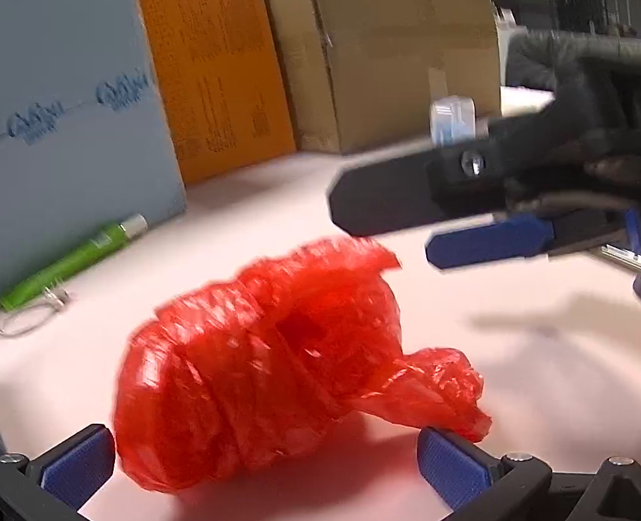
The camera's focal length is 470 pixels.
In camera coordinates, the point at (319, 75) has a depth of 22 inches.
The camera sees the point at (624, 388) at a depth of 7 inches.
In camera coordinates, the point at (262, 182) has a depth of 21 inches.
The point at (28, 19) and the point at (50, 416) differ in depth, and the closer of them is the point at (50, 416).
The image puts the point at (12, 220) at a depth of 14 inches.
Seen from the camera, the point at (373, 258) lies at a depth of 6 inches.
